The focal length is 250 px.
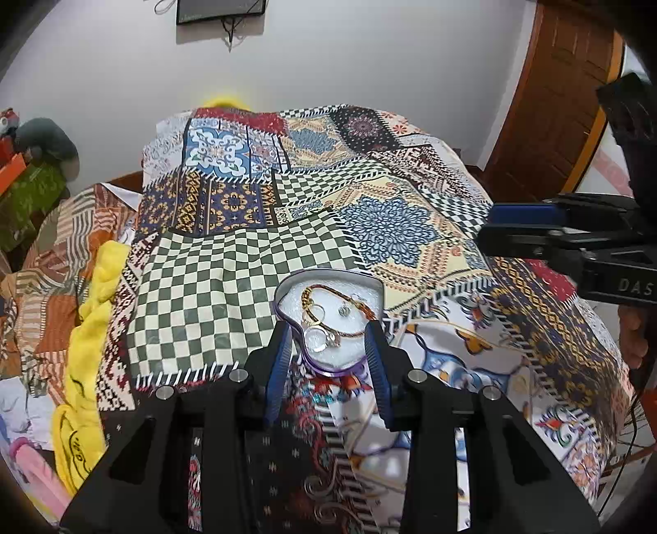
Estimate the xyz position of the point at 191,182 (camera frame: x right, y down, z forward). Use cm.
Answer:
(-21.1, -12.6, 33.1)

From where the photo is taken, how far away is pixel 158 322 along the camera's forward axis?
20.1 centimetres

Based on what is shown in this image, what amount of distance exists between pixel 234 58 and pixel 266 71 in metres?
0.178

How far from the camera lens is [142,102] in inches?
30.73

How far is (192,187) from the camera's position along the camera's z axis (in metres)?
0.327

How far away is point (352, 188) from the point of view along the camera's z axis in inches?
14.92

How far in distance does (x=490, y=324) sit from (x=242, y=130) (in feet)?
1.854

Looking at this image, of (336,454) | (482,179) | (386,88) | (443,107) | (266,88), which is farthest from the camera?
(482,179)

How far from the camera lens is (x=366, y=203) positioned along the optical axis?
0.356m

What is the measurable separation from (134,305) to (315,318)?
7.83 inches

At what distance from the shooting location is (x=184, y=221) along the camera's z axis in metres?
0.298

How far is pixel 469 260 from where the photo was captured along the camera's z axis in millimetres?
271

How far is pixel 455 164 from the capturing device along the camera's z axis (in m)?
0.584

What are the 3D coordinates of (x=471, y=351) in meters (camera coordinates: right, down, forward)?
(0.125, 0.076, 0.187)

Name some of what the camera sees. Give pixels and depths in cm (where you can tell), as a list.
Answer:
- silver ring [314, 343]
- patchwork bedspread [246, 267]: 26.9 cm
- heart-shaped jewelry tray [283, 294]: 22.5 cm
- small stud [344, 310]: 22.4 cm
- yellow cloth [95, 304]
- wooden door [550, 103]

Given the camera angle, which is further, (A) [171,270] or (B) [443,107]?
(B) [443,107]

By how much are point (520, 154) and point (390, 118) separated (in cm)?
159.8

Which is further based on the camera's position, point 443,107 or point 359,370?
point 443,107
